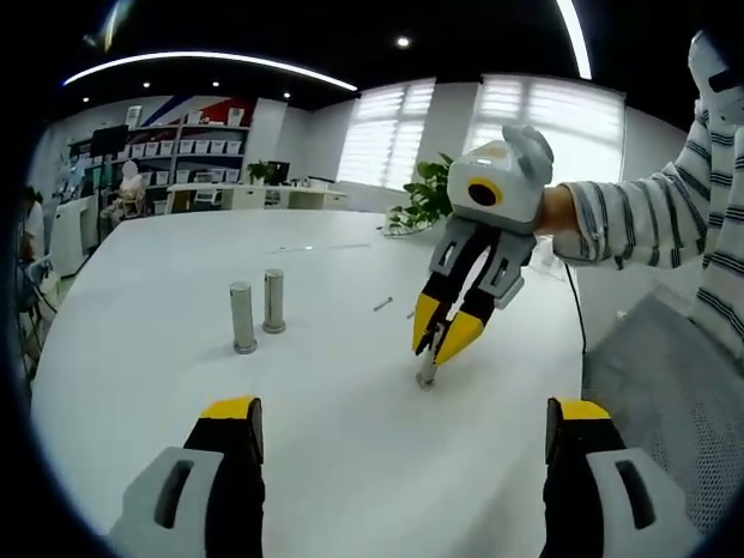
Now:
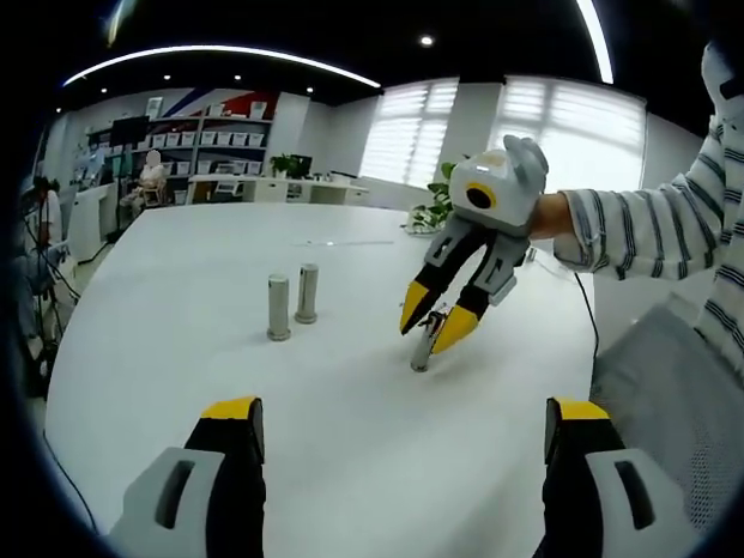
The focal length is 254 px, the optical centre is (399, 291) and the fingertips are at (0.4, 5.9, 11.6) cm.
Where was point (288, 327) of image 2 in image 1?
[254, 338]
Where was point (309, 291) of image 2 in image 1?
[275, 299]
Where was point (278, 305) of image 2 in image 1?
[242, 316]
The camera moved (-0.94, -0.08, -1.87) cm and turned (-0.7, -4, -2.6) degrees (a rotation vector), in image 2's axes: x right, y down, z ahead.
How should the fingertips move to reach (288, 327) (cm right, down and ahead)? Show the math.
In image 1: (254, 338)
Lens distortion: too large to triangulate
Depth ≈ 23.9 cm
Right of the camera ≈ -11.3 cm
Down from the camera ≈ 3.7 cm
From the fingertips = (right, down, depth) - fingertips = (-11.3, 3.7, 23.9) - (0.4, 5.9, 11.6) = (-11.7, -2.2, 12.3) cm
Would closing now pinch that exact spot? no
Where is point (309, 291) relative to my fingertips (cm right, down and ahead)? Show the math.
In image 1: (275, 299)
Lens distortion: too large to triangulate
Depth ≈ 26.0 cm
Right of the camera ≈ -9.6 cm
Down from the camera ≈ 0.0 cm
From the fingertips = (right, down, depth) - fingertips = (-9.6, 0.0, 26.0) - (0.4, 5.9, 11.6) = (-10.0, -5.9, 14.4) cm
Would closing now pinch that exact spot? no
